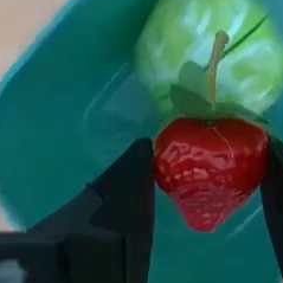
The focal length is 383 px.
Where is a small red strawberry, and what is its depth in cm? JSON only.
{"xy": [210, 167], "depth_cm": 8.9}
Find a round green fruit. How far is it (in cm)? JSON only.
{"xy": [206, 48], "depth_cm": 11.6}
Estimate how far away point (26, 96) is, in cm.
12.0
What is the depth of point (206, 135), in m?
0.094
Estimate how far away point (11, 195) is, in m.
0.112
